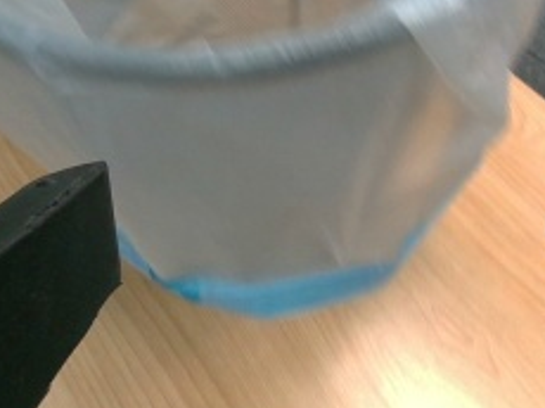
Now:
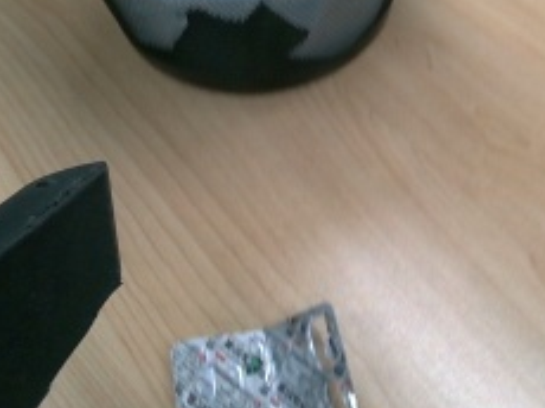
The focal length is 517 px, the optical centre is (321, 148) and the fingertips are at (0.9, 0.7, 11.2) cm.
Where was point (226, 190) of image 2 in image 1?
[225, 379]
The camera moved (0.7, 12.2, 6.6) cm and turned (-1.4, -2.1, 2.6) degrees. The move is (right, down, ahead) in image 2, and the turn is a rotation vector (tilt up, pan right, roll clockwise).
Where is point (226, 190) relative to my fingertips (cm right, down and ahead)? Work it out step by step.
In image 1: (225, 379)
Lens distortion: small
With the camera's turn undone = (225, 379) rotated by (1.4, 2.1, -2.6) degrees = (255, 366)
Shift in y = 366 − 190 = 176 px
Pixels from centre = 366 − 148 = 218 px
Depth = (focal length × move down − pixels from centre × move ahead) ÷ shift = (517 × 12.2 − 218 × 6.6) ÷ 176 = (6307.4 − 1438.8) ÷ 176 = 4868.6 ÷ 176 = 27.7 cm
Right of the camera = (x − centre x) × depth ÷ focal length = (226 − 321) × 27.7 ÷ 517 = -5.1 cm
Down from the camera = (y − centre y) × depth ÷ focal length = (190 − 148) × 27.7 ÷ 517 = 2.3 cm
Offset = (right, down, depth) − fingertips = (-5.1, 2.3, 27.7) − (0.9, 0.7, 11.2) = (-6.0, 1.6, 16.5) cm
Is that point where the fingertips would close? no
